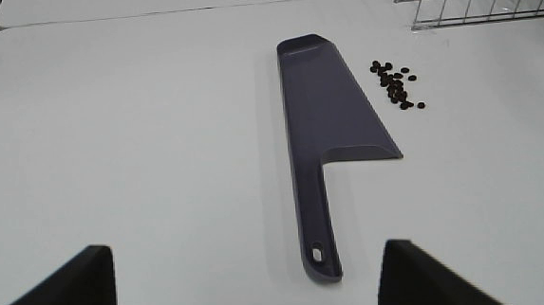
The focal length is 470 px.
(1) For the next grasp on the beans at (x=394, y=86), shift left or shift right?
Solution: Right.
